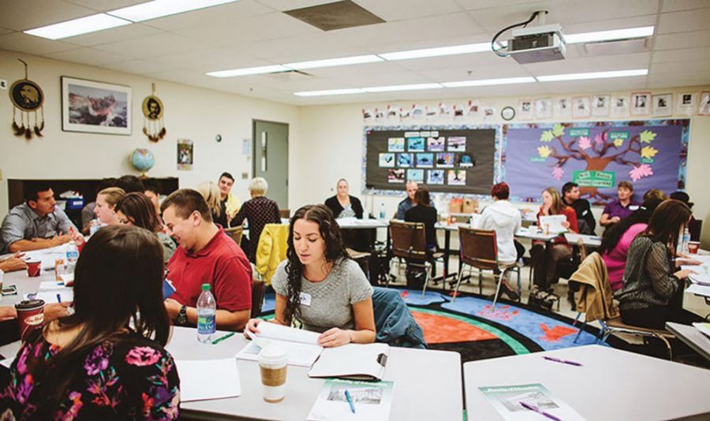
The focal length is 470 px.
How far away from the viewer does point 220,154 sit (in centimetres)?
776

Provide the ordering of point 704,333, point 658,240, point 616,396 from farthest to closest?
point 658,240
point 704,333
point 616,396

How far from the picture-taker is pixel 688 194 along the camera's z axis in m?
6.46

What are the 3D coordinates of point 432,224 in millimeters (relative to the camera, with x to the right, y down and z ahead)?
(958, 170, 5789)

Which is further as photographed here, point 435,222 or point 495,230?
point 435,222

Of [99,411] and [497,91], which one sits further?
[497,91]

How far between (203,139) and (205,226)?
5484mm

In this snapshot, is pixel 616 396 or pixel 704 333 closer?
pixel 616 396

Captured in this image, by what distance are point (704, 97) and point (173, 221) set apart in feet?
22.9

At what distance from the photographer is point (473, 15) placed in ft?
11.5

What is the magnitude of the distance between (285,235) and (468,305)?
6.93ft

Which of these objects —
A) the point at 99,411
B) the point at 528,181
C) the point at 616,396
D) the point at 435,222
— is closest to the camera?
the point at 99,411

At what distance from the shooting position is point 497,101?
7512 millimetres

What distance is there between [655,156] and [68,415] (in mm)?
7427

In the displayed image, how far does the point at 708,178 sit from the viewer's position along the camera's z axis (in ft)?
20.9

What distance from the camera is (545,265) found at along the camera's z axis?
5.46 m

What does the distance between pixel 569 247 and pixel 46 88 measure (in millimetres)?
6463

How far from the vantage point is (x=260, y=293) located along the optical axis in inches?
101

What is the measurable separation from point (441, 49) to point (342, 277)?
3.21 meters

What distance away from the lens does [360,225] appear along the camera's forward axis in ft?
19.4

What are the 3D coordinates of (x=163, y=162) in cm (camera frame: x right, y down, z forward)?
(-278, -69, 683)

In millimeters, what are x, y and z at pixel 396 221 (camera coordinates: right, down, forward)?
(486, 125, 5512)

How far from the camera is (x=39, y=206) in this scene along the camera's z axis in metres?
4.12
